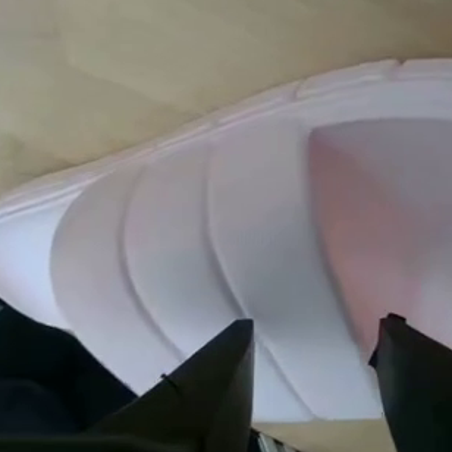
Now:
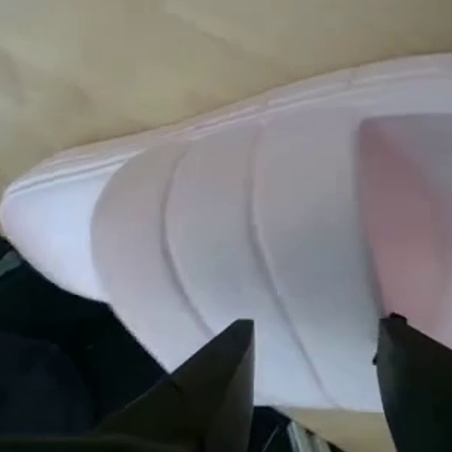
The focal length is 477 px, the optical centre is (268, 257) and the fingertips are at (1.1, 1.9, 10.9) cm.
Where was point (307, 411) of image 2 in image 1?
[271, 422]
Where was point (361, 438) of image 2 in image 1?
[332, 445]
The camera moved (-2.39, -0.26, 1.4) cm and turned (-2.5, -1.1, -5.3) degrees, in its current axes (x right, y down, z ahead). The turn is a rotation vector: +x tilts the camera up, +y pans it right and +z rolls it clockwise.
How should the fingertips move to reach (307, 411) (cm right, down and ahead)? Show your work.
Match in image 1: (271, 422)
Lens distortion: small
Corrected for the turn = (271, 422) rotated by (2.5, 1.1, 5.3) degrees = (266, 399)
Parallax in x = 266 - 307 = -41 px
Pixels from centre = 266 - 268 = -2 px
Depth = (focal length * move right - pixels from centre * move ahead) / parallax = (477 * (-2.39) - (-2) * 1.4) / (-41) = (-1140.03 - (-2.8)) / (-41) = -1137.23 / (-41) = 27.7 cm
Right of the camera = (x - centre x) * depth / focal length = (307 - 268) * 27.7 / 477 = 2.3 cm
Down from the camera = (y - centre y) * depth / focal length = (411 - 257) * 27.7 / 477 = 8.9 cm
From the fingertips = (right, down, depth) - fingertips = (2.3, 8.9, 27.7) - (1.1, 1.9, 10.9) = (1.2, 7.0, 16.8) cm
Is that point where the fingertips would close? no
